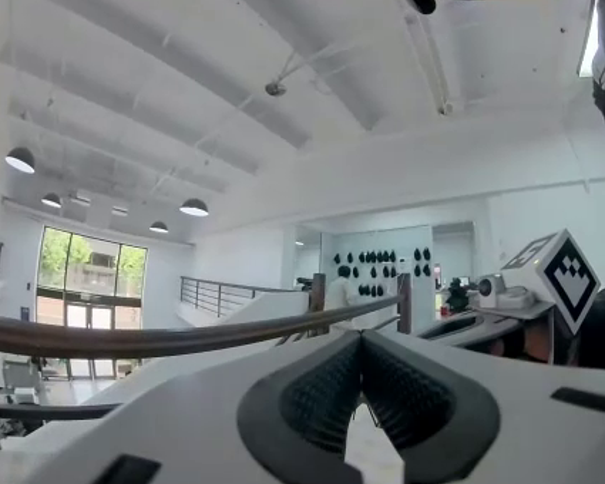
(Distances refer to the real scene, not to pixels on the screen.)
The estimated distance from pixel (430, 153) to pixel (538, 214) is 1.60 metres.
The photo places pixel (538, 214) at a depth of 1.43 metres.
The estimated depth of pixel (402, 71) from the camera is 2.02 metres.
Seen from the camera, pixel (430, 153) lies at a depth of 2.43 metres.
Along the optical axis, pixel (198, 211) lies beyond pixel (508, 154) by 2.30 metres.
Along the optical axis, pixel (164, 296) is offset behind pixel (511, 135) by 5.11 metres.
